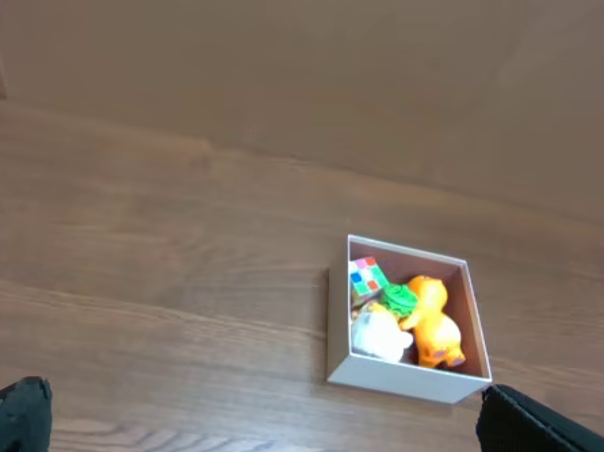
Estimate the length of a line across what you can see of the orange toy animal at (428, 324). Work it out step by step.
Real span ≈ 13.0 cm
Endpoints: (413, 279), (441, 363)
Span in the image = √((441 − 413)² + (363 − 279)²) = 89 px
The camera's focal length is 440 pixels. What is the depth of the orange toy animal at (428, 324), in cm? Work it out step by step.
Depth = focal length × real span ÷ span in the image = 440 × 13.0 ÷ 89 = 64.3 cm
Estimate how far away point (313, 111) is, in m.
0.785
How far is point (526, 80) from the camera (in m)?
0.714
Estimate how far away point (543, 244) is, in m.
0.870
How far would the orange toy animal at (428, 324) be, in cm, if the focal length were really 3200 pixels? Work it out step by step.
Depth = focal length × real span ÷ span in the image = 3200 × 13.0 ÷ 89 = 467.4 cm
